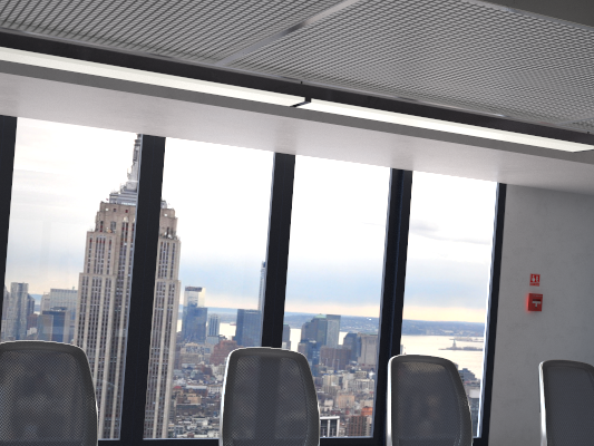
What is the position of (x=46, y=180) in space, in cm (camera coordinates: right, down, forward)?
(-191, -32, 771)

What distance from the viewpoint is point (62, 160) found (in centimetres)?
777

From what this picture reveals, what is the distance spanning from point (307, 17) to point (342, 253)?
5.80 meters

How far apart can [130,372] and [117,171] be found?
1606 mm

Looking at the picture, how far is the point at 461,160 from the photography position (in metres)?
7.79

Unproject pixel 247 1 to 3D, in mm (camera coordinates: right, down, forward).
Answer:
(-142, -651, 2961)

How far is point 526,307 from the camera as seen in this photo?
31.0 feet

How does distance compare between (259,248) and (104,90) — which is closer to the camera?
(104,90)

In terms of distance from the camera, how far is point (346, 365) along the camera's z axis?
8.73 m

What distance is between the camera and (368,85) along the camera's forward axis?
4.04 meters

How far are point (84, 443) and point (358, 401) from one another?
16.1 feet

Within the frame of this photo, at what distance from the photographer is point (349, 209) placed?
8776mm

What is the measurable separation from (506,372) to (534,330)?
1.69ft

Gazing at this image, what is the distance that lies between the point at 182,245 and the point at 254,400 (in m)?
3.67

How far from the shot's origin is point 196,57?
12.3 ft

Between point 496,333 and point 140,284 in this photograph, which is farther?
point 496,333

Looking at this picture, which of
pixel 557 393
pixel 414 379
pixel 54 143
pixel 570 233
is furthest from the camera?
pixel 570 233

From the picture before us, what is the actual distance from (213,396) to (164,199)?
168 centimetres

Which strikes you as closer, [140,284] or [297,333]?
[140,284]

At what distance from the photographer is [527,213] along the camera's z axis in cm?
947

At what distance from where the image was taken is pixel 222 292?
8.27 metres

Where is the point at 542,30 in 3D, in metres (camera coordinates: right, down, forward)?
(0.74, -0.58, 2.99)

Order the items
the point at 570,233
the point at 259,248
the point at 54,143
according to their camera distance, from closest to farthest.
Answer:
the point at 54,143
the point at 259,248
the point at 570,233
